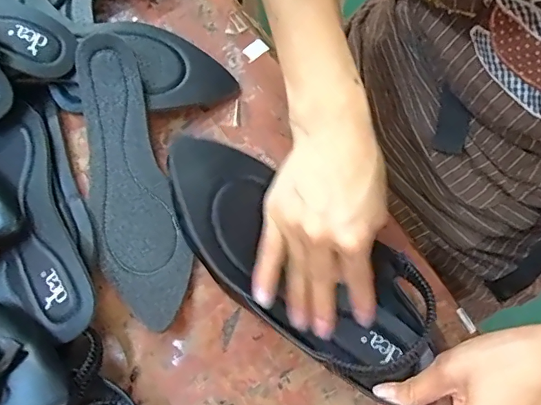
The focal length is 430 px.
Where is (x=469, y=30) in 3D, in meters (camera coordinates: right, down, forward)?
(0.132, -0.115, 0.289)

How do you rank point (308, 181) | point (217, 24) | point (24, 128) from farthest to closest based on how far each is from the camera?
point (217, 24), point (24, 128), point (308, 181)

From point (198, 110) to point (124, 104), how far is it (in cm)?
6.6

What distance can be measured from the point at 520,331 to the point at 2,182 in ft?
1.32

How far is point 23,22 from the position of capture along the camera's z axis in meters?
0.38

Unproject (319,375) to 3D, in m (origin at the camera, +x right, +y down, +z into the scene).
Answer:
(0.037, 0.131, 0.329)

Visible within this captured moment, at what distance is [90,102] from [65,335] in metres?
0.20

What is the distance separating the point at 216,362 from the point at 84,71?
10.61 inches

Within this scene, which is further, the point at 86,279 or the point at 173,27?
the point at 173,27

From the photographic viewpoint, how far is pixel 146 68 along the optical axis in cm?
39.0

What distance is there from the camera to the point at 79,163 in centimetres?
38.9

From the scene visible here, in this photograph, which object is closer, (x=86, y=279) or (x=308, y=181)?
(x=308, y=181)

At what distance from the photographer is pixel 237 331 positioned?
0.34m

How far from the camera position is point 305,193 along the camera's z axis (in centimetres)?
28.9

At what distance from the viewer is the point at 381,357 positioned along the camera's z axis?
1.039ft

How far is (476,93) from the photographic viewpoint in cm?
30.5

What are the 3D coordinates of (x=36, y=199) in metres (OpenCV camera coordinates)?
(-0.193, -0.002, 0.358)

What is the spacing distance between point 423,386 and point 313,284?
0.326 feet

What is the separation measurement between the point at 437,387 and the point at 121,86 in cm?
34.1

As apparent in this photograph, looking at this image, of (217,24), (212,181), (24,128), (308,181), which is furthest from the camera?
(217,24)

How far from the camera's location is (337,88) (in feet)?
0.95

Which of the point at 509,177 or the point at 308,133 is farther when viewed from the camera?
the point at 509,177

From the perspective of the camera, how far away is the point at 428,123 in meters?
0.37
